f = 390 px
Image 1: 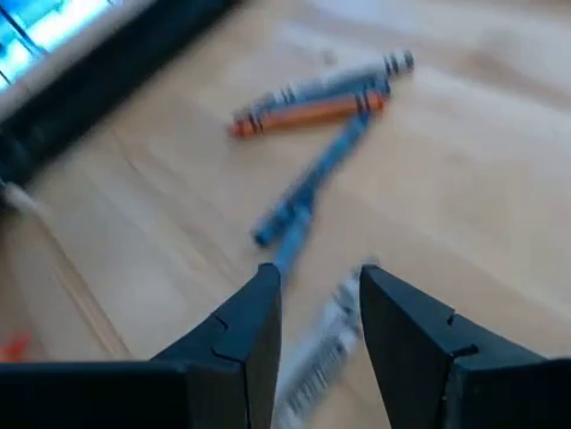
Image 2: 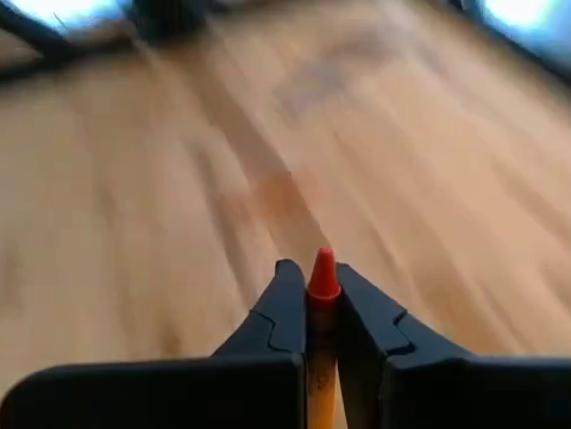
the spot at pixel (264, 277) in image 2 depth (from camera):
33.1 cm
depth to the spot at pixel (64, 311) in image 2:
33.0 cm
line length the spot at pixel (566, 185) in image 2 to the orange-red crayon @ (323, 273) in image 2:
36.9 cm
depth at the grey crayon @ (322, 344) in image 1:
14.5 cm
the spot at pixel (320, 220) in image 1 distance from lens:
18.3 cm
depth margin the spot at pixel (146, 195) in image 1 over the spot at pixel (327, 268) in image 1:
6.1 cm
